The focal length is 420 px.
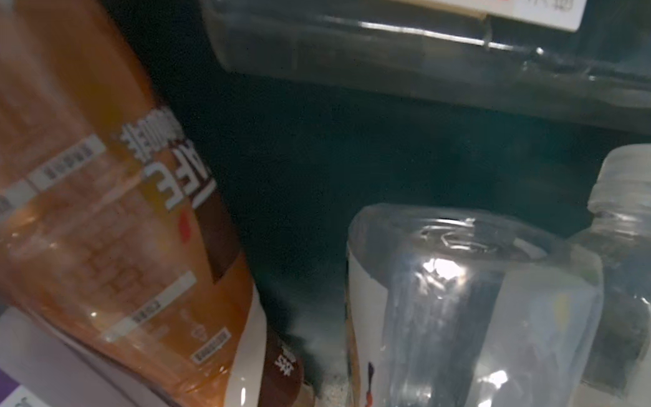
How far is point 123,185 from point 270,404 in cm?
7.0

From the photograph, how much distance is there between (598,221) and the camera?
142 mm

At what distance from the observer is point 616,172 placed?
0.140 meters

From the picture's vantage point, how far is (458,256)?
9.3 cm

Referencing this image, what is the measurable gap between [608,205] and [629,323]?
1.55 inches

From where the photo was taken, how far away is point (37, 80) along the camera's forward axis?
0.284ft

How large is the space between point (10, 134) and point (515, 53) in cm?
10.6

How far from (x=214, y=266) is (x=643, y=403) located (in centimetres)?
13.4

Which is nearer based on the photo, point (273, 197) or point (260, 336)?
point (260, 336)

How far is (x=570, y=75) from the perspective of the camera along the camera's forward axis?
0.106 meters

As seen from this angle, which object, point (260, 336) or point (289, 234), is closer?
point (260, 336)

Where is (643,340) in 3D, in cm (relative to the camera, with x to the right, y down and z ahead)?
(10.0, 4.0, 11.8)

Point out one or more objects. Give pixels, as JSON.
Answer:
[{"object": "crushed clear bottle", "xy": [452, 377]}]

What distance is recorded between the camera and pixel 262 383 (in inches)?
4.69

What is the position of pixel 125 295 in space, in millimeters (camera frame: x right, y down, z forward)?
(-44, 20, 96)

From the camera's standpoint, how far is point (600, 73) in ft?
0.352

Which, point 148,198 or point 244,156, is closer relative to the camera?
point 148,198

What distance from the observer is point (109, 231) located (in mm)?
92
